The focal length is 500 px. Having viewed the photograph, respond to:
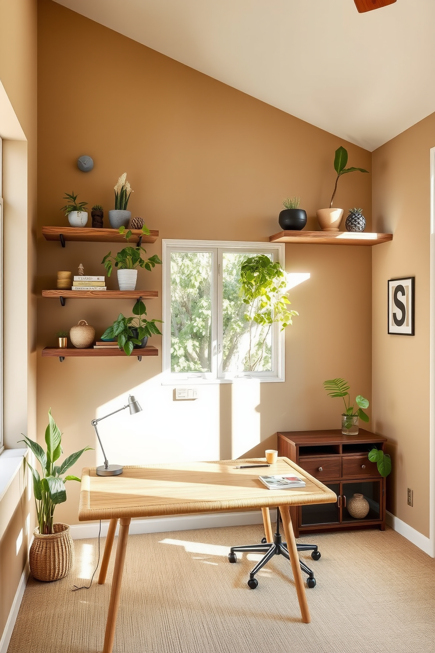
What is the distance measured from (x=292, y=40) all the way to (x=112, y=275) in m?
1.93

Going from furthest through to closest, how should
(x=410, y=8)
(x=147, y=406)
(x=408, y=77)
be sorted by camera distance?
(x=147, y=406) > (x=408, y=77) > (x=410, y=8)

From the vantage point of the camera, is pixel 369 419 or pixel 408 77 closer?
pixel 408 77

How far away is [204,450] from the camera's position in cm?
381

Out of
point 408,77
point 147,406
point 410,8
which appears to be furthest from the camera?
point 147,406

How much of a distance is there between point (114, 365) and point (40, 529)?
45.8 inches

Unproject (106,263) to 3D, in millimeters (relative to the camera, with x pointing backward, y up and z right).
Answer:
(-3553, 448, -784)

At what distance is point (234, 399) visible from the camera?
3.87 metres

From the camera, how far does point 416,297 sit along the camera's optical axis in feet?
11.5

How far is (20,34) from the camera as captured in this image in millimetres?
2766

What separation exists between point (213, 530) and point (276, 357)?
1383 millimetres

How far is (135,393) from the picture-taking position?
3.68 m

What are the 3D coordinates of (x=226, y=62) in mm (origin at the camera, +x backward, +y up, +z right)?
(-3533, 1856, 66)

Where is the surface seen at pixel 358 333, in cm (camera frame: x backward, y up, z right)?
(-411, -6, 115)

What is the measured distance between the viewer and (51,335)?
11.5 feet

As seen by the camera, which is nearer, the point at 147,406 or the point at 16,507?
the point at 16,507

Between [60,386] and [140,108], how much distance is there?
82.1 inches

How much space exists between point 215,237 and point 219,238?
29mm

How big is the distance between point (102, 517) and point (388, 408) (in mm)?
2476

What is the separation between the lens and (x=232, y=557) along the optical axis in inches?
126

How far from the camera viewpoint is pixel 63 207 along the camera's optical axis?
3502 millimetres

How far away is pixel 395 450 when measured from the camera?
379 centimetres

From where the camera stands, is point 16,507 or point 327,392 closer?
point 16,507
